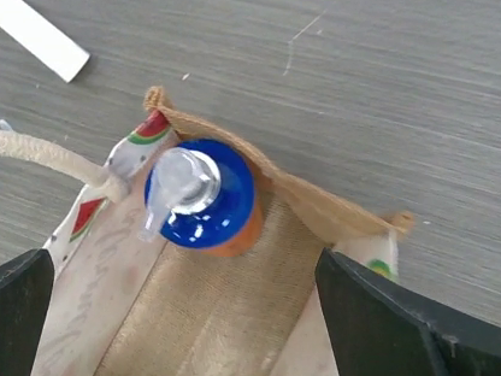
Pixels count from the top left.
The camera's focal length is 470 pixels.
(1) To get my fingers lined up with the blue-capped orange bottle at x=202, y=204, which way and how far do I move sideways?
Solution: right by 0.8 cm
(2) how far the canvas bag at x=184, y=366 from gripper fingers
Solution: 23.0 cm
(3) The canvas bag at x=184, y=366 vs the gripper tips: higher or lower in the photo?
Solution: lower
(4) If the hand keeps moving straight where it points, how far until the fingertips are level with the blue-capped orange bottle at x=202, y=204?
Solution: 5.0 cm
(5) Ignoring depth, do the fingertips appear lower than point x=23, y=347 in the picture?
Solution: no
